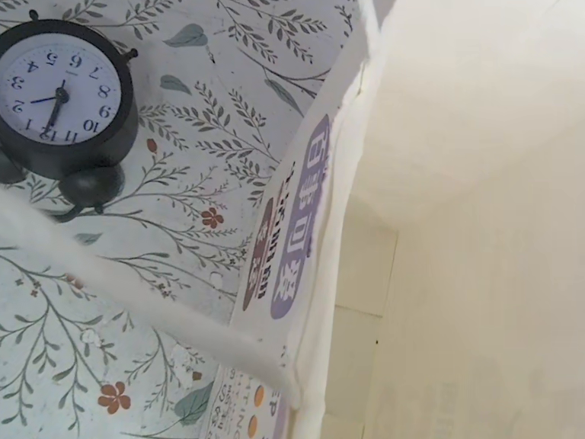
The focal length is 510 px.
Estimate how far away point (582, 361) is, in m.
0.19
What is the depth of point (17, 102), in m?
0.31
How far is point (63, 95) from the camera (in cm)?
31.9
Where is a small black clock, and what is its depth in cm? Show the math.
Location: (52, 79)
Edge pixels: (35, 173), (79, 24)
Span in the image = sqrt((79 - 35)**2 + (173 - 24)**2) = 155 px
Actual span ~ 9.3 cm
Depth = focal length * actual span / span in the image = 510 * 9.3 / 155 = 30.6 cm
